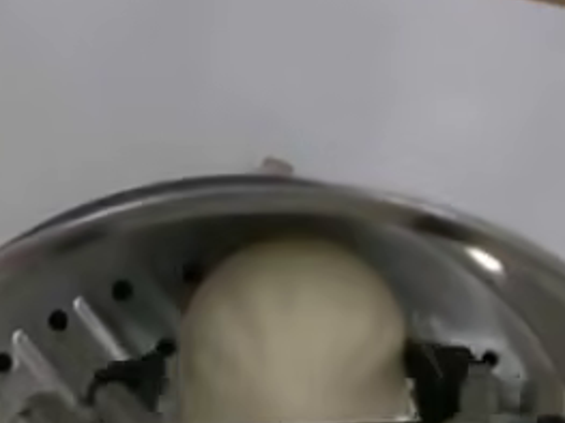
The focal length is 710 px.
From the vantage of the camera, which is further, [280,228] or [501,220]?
[501,220]

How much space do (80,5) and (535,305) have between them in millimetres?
270

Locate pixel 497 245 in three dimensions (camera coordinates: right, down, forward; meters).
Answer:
(0.055, 0.009, 0.184)

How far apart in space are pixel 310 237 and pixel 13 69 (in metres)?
0.20

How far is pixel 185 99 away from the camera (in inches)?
15.02

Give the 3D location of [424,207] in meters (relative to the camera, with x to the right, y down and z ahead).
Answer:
(0.035, -0.001, 0.178)

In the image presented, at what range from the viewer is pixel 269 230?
0.24 m

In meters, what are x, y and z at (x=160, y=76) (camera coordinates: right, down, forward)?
(-0.066, -0.073, 0.377)

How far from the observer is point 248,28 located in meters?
0.39

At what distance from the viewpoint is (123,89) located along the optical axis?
0.37 m

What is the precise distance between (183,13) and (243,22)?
0.108 ft

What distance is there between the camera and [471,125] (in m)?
0.41

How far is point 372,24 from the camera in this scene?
1.307 feet

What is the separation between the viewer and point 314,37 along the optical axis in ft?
1.29

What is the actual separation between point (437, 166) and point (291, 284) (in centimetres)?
19.6

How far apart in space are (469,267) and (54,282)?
5.49 inches

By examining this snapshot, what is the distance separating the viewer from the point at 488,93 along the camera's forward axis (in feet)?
1.36

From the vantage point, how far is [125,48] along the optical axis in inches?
14.66

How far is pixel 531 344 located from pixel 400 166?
160 mm

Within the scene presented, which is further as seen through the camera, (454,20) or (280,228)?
(454,20)
